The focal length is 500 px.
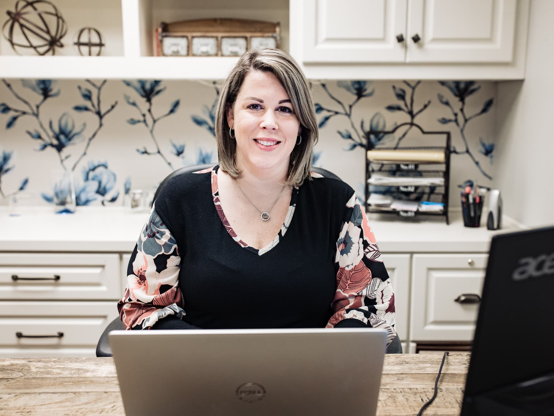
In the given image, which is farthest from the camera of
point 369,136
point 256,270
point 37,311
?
point 369,136

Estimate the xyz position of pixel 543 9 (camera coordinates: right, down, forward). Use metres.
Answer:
(0.99, -0.74, 1.88)

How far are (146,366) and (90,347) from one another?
145cm

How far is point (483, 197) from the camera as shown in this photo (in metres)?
2.08

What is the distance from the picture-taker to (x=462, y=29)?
1953mm

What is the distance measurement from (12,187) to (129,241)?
930 mm

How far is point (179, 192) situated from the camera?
4.09ft

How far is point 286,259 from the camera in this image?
1.19 metres

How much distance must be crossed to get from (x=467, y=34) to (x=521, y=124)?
455 millimetres

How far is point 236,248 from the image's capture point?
119cm

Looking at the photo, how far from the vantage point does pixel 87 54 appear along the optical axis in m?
2.23

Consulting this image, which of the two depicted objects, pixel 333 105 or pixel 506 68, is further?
pixel 333 105

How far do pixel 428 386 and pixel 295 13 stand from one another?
1.54m

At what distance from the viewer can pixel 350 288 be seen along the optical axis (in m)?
1.21

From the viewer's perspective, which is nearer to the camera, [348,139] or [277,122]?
[277,122]

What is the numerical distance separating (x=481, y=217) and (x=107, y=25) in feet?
6.31

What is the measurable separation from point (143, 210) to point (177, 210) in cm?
120

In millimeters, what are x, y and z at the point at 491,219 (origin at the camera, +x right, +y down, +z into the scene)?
(877, 47, 2059)

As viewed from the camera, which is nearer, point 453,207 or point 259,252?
point 259,252

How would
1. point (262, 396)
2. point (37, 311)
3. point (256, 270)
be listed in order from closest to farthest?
point (262, 396) < point (256, 270) < point (37, 311)

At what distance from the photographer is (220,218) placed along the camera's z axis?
1.22 meters

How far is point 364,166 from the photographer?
7.94 ft

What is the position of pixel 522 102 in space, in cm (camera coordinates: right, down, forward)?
(102, -44, 209)
